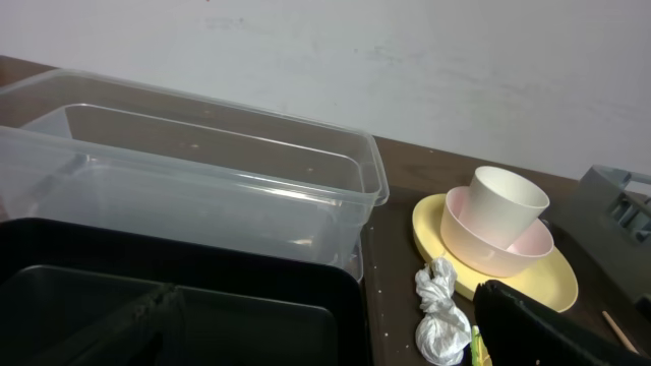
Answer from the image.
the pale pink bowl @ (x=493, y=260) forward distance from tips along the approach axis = 0.196 m
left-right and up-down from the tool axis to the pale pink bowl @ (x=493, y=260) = Right: 0.168 m, down: 0.145 m
